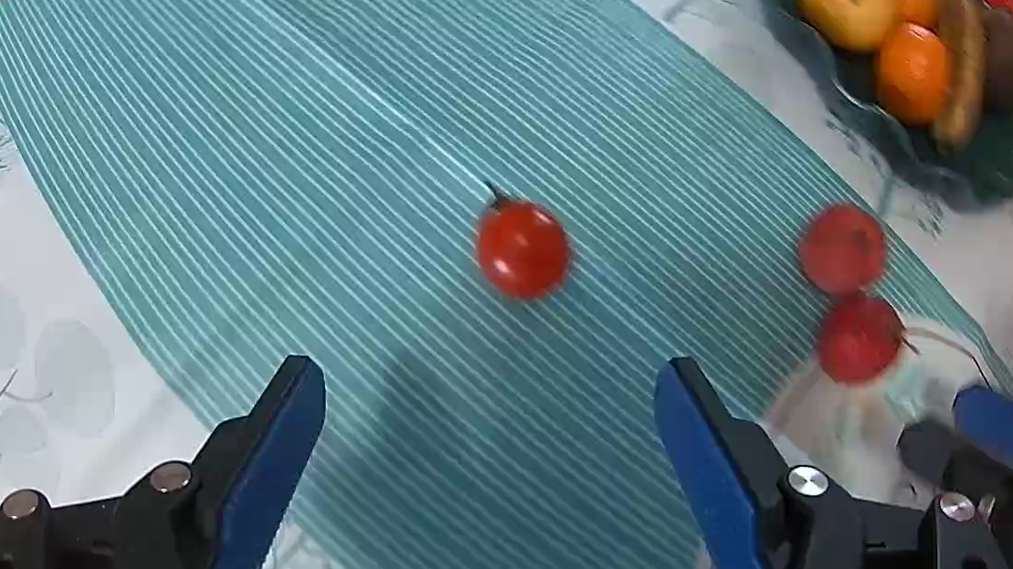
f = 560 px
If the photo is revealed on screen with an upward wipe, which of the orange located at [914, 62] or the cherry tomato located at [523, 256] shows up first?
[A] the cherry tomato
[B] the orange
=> [A]
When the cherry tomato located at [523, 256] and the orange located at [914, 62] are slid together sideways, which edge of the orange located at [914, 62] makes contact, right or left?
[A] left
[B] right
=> [A]
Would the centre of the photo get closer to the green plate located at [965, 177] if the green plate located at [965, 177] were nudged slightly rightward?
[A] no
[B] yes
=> [A]
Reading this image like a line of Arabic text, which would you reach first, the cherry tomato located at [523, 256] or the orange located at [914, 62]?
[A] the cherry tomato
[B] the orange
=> [B]
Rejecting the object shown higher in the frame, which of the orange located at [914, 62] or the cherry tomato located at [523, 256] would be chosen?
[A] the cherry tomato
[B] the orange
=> [A]
